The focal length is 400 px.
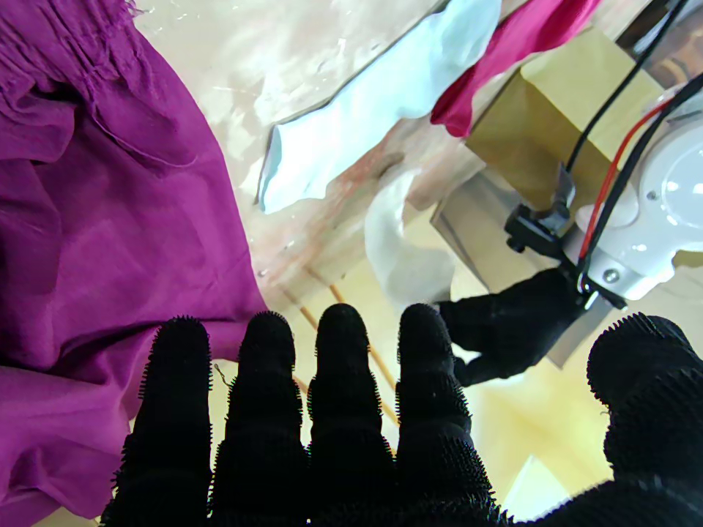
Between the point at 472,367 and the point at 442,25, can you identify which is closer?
the point at 442,25

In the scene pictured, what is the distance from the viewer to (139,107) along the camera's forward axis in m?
0.11

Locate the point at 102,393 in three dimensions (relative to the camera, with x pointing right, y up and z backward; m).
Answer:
(-0.119, -0.062, -0.191)

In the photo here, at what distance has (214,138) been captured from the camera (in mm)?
150

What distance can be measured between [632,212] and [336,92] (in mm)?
217

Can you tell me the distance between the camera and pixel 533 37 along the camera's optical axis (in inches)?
13.53

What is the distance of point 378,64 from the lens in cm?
20.4

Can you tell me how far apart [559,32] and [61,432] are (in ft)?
1.55

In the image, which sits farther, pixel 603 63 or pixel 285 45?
pixel 603 63

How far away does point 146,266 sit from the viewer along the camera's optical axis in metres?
0.19

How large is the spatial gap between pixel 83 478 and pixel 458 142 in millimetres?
485

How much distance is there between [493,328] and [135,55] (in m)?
0.33

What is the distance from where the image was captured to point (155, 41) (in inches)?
4.40

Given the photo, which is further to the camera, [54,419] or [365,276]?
[365,276]

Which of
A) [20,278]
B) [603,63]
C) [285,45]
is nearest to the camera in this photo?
[20,278]

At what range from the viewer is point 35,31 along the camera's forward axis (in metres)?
0.07

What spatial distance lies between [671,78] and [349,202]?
180.2cm

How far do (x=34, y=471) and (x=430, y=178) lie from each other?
0.48m

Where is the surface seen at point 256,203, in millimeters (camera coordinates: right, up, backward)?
(-55, 34, -232)

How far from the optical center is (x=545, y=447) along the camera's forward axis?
0.68 m

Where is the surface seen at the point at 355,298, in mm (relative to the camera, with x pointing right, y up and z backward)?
(7, -60, -676)

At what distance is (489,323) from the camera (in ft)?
1.14

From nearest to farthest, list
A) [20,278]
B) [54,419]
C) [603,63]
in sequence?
1. [20,278]
2. [54,419]
3. [603,63]
